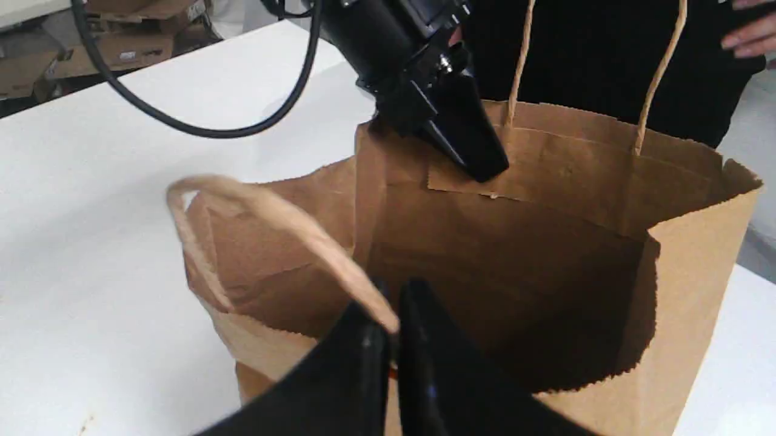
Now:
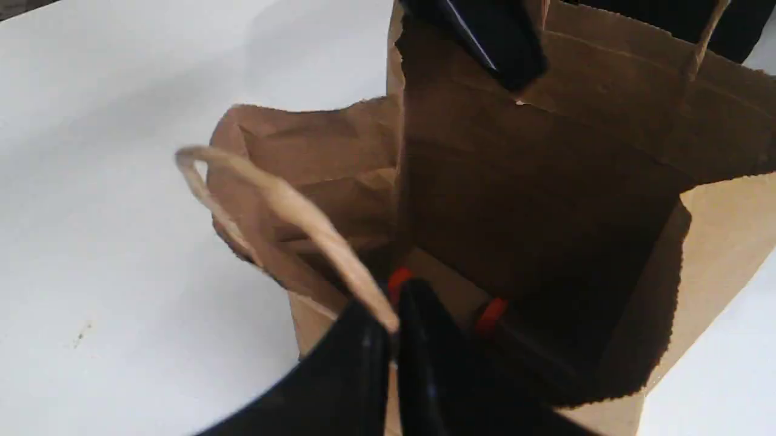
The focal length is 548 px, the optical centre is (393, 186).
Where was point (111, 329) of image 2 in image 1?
[117, 417]
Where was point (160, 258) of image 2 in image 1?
[166, 343]
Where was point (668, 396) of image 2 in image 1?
out of view
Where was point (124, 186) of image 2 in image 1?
[132, 270]
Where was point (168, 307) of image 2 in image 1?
[173, 393]
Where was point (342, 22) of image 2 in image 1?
[342, 105]
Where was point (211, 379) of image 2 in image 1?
out of view
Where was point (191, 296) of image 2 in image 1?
[195, 382]
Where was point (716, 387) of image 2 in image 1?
out of view
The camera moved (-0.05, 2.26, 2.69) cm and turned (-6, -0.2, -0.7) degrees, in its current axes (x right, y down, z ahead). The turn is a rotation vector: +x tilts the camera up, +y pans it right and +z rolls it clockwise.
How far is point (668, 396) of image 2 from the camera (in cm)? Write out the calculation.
Same point in image 1: out of view, so can't triangulate
Depth ≈ 38.2 cm
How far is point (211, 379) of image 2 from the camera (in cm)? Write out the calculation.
Same point in image 1: out of view, so can't triangulate
Depth ≈ 40.5 cm
